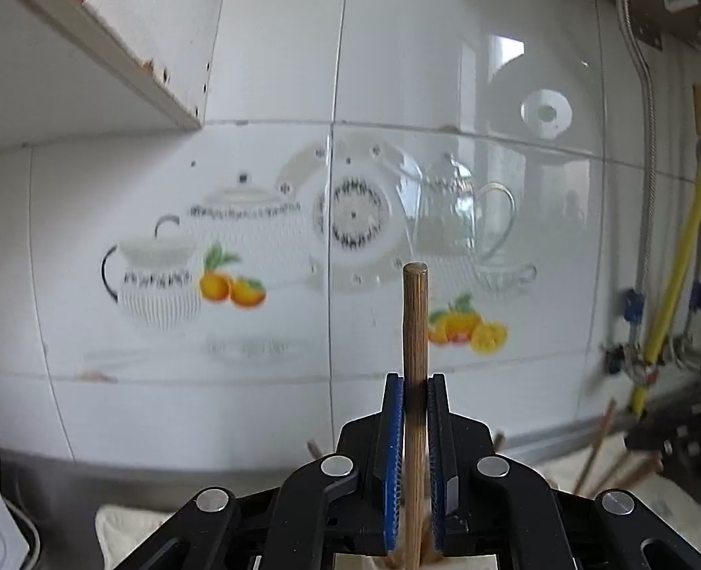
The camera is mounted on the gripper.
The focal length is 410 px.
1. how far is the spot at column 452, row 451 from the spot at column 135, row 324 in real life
37.0 centimeters
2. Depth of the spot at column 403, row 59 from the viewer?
35.7 centimeters
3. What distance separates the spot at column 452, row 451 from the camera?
8.2 centimeters
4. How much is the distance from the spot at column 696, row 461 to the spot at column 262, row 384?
37.0 centimeters
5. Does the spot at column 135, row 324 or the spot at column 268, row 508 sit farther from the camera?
the spot at column 135, row 324
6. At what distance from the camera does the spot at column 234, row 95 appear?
34.0 centimeters
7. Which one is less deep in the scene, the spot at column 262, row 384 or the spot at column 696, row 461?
the spot at column 696, row 461
